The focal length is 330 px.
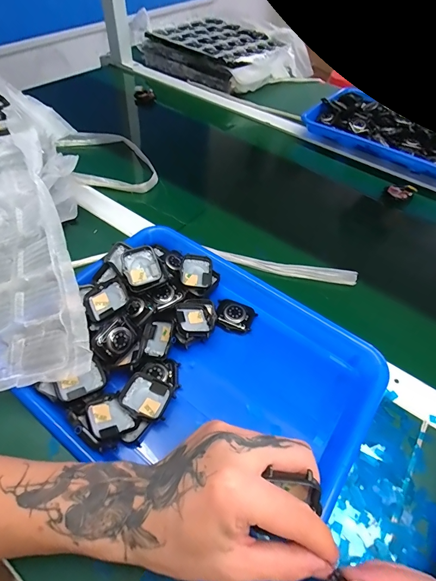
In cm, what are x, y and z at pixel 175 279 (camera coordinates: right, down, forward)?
(-5.0, -1.3, 38.3)

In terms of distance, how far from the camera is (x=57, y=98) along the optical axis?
2.739ft

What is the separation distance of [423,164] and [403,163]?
0.102ft

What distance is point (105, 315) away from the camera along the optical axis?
325mm

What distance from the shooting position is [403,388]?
34.4 cm

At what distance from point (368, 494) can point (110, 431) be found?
0.230 m

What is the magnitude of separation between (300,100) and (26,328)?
0.844 m

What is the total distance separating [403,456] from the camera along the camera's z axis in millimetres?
302

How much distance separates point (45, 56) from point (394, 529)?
5.278 ft

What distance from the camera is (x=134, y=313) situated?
344 mm

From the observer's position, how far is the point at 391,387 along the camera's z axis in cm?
34.6

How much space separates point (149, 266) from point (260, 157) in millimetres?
2274

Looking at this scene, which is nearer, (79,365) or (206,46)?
(79,365)

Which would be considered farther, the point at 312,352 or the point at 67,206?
the point at 67,206

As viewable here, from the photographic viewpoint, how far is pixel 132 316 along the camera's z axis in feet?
1.121

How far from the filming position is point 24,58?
113.2 cm

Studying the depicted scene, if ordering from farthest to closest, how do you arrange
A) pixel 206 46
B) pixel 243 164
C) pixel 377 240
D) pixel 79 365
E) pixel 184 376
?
pixel 243 164 → pixel 377 240 → pixel 206 46 → pixel 184 376 → pixel 79 365

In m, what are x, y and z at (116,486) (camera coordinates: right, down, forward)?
(-0.065, 0.125, 0.207)

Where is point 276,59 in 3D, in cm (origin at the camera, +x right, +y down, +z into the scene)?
(14.0, -55.0, 77.3)

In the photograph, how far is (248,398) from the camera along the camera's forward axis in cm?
33.7

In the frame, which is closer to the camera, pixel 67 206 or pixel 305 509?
pixel 305 509

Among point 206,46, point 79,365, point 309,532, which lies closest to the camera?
point 309,532

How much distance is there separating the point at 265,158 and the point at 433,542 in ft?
8.046
